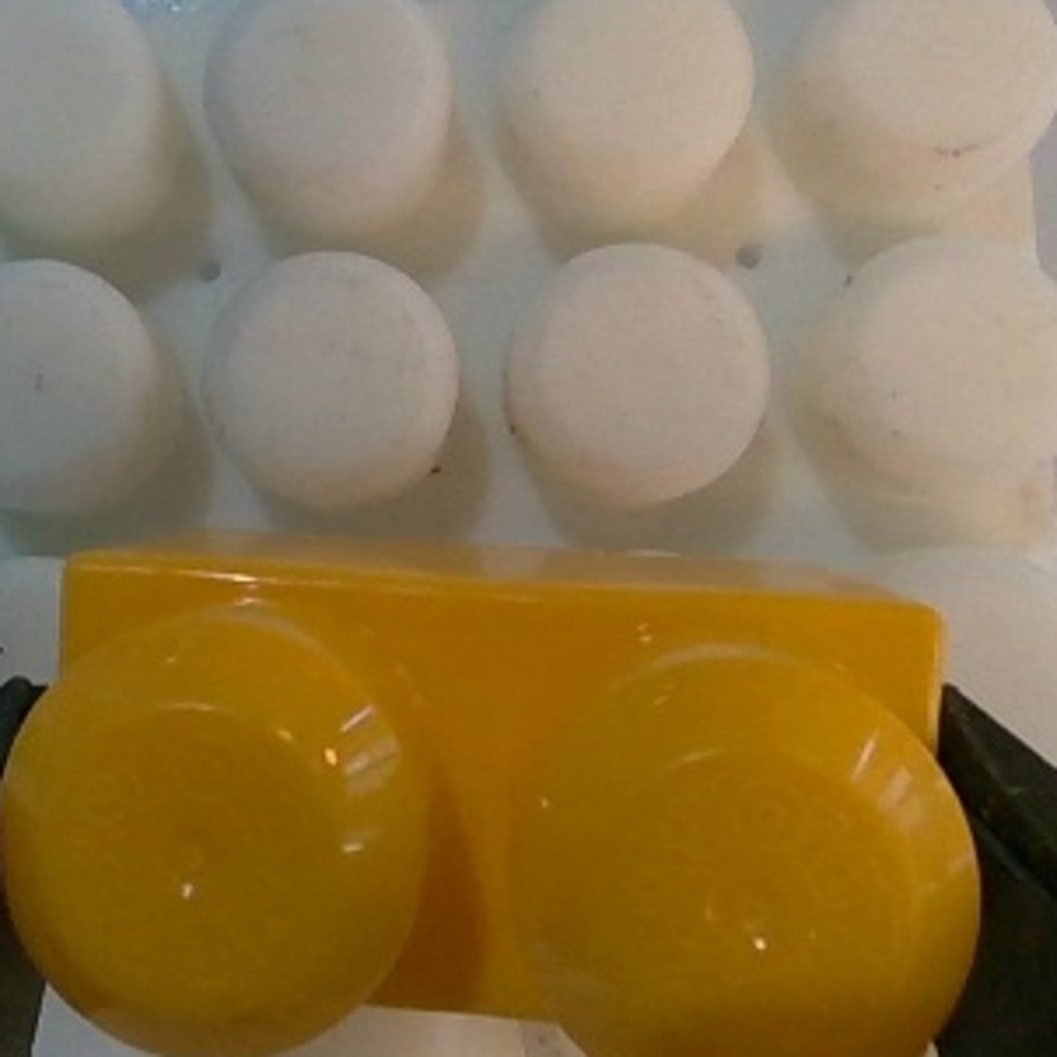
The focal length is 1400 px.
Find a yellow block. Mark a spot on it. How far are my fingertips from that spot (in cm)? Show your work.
Where the fingertips would meet: at (465, 731), depth ≈ 10.2 cm
Yellow block: at (621, 799), depth ≈ 7.7 cm
Ahead = object depth - fingertip depth = 7.7 - 10.2 = -2.5 cm
Right of the fingertips ≈ 0.7 cm
Down from the fingertips ≈ -0.1 cm
Straight-line distance = √(ahead² + right² + down²) = √((-2.5)² + 0.7² + (-0.1)²) = 2.6 cm
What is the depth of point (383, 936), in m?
0.080
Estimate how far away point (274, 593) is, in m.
0.094
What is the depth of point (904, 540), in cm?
14.7
